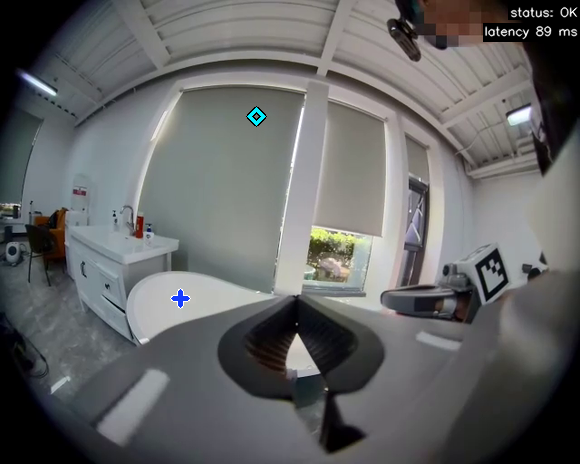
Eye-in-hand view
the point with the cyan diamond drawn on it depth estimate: 1.05 m
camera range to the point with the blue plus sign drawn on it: 0.63 m
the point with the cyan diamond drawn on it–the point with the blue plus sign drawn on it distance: 1.60 m
